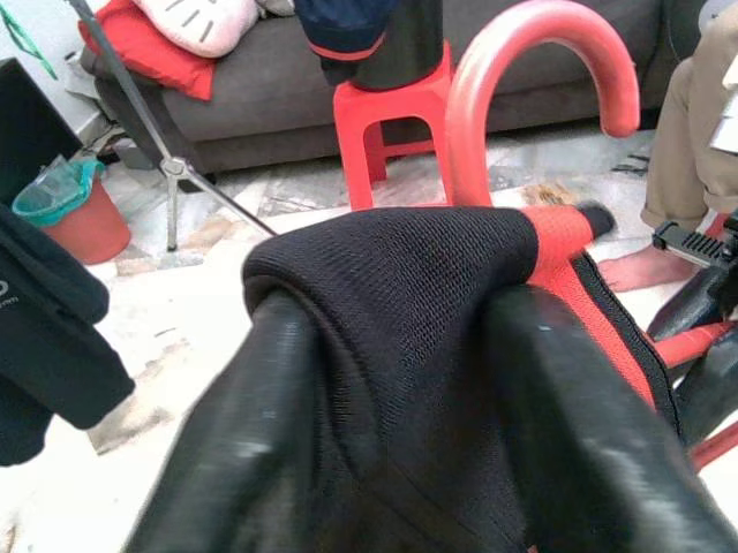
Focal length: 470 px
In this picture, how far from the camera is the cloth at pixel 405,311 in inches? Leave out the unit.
3.1

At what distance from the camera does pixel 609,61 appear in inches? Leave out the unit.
4.3

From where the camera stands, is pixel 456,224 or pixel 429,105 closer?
pixel 456,224

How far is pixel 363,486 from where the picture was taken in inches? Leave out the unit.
3.2

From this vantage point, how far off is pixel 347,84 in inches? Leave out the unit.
39.8

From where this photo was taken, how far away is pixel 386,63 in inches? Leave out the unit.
36.6

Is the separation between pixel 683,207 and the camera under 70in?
Yes

